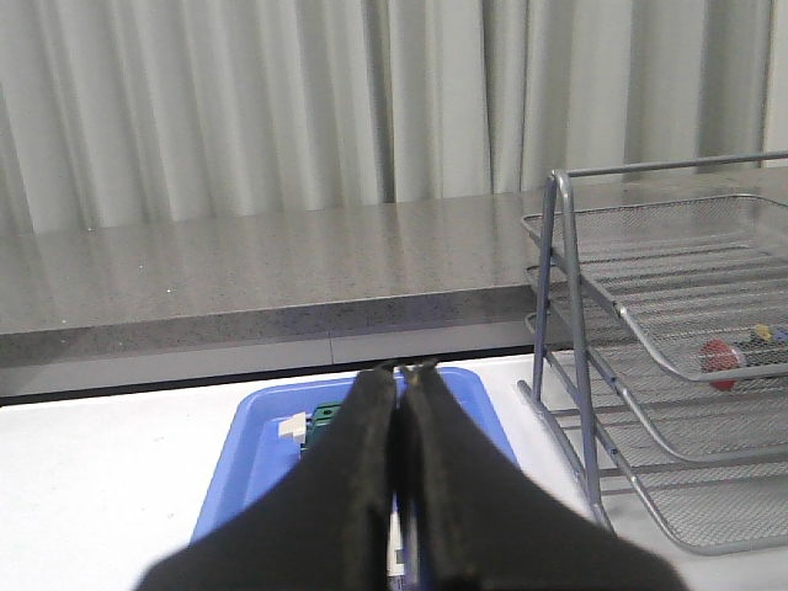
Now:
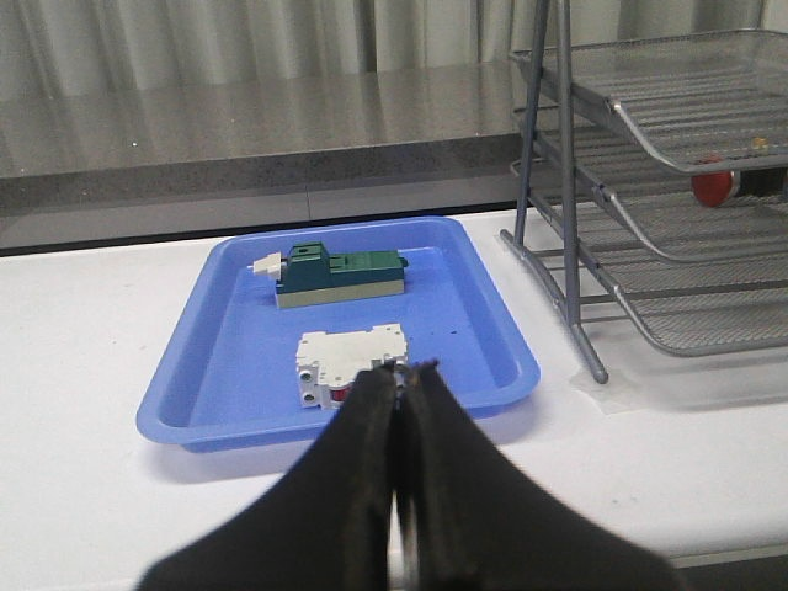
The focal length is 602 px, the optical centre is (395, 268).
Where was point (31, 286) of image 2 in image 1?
[65, 438]
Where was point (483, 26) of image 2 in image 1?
[495, 161]
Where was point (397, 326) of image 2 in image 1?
hidden
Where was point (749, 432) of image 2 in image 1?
out of view
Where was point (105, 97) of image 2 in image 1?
[141, 231]
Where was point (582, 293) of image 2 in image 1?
[601, 466]
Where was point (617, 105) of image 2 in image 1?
[623, 310]
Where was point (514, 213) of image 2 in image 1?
[531, 363]
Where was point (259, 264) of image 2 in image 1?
[284, 425]
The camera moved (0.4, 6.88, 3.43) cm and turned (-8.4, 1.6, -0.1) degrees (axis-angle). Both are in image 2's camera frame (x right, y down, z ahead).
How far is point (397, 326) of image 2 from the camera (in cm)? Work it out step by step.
In image 1: hidden, so can't triangulate
Depth: about 44.7 cm
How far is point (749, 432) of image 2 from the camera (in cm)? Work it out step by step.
In image 1: out of view, so can't triangulate
Depth: about 37.4 cm
